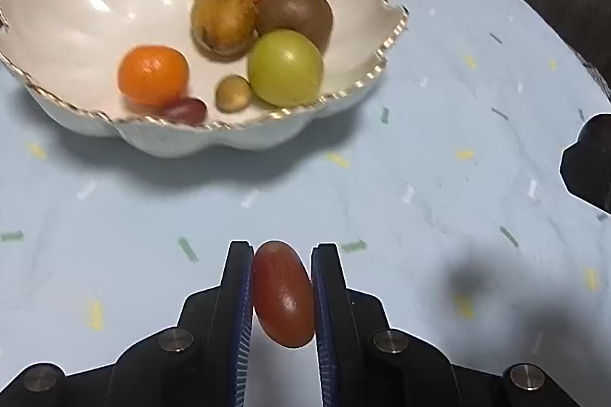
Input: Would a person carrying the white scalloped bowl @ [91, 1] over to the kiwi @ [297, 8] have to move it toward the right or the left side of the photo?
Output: right
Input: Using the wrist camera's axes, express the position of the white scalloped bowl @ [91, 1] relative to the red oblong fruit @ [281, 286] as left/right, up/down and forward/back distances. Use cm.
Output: left: 15.8 cm; up: 15.6 cm; forward: 22.0 cm
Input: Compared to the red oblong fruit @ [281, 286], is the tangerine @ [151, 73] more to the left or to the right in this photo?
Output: left
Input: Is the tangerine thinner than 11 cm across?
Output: yes
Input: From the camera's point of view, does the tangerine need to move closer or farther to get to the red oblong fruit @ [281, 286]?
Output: closer
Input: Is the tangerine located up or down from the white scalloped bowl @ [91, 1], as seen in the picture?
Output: down
